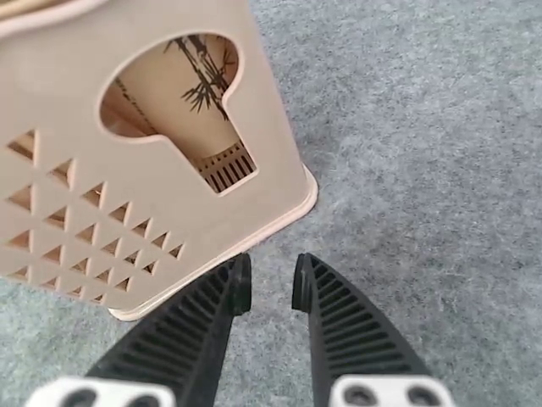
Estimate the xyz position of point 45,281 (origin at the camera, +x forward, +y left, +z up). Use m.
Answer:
(0.159, 0.097, -0.032)

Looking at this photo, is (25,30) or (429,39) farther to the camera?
(429,39)

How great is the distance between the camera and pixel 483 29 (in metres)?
0.251

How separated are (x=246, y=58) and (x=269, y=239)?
116mm

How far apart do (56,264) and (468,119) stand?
22.3cm

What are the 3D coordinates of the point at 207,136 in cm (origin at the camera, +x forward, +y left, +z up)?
(15.7, 2.9, 2.8)

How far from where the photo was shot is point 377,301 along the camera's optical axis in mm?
189

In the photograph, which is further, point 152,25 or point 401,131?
point 401,131

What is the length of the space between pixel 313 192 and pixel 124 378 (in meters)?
0.159

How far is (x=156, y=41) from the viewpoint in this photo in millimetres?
108

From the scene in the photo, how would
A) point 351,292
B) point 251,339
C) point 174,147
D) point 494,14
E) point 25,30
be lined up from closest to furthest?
1. point 25,30
2. point 351,292
3. point 174,147
4. point 251,339
5. point 494,14

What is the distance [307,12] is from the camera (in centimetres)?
30.6

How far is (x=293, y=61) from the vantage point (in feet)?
0.932

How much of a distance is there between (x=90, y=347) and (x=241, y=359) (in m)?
0.093

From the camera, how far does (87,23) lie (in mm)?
95

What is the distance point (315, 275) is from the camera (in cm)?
12.8

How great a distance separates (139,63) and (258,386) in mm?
151

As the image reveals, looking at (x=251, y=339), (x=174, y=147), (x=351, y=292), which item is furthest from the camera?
(x=251, y=339)

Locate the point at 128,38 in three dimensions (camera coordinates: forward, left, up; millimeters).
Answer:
(104, 41, 45)

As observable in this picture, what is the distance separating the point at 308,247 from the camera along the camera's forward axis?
0.212 meters

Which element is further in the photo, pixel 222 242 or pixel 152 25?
pixel 222 242

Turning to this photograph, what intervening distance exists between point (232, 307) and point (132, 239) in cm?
7.6

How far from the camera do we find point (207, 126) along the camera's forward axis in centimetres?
15.1
